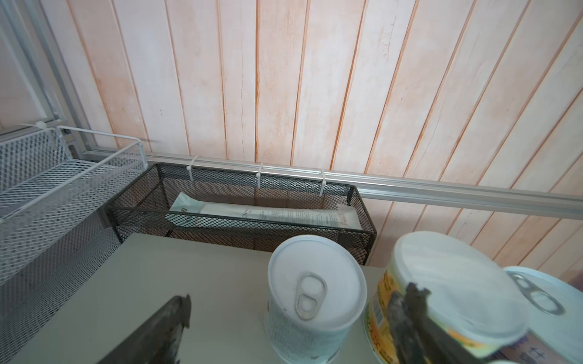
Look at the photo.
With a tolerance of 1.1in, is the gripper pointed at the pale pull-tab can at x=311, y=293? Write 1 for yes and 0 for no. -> 0
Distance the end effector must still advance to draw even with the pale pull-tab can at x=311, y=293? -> Along the tool axis, the pale pull-tab can at x=311, y=293 sits beyond the tool tip by 1.5in.
